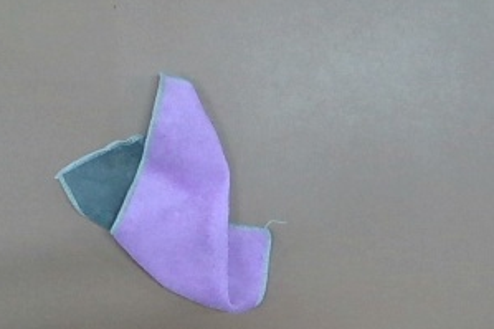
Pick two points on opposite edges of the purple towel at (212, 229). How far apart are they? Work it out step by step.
Real size ≈ 19.9 cm
Edge pixels: (126, 139), (265, 285)
Size in pixels = √((265 - 126)² + (285 - 139)²) = 202 px
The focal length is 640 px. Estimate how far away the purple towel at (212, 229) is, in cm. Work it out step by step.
Depth = focal length × real size / size in pixels = 640 × 19.9 / 202 = 63.0 cm
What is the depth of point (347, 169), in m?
0.63
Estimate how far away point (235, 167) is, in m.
0.63
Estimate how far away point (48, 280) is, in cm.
64.2
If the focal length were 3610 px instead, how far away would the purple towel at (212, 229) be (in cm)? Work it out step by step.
Depth = focal length × real size / size in pixels = 3610 × 19.9 / 202 = 355.6 cm
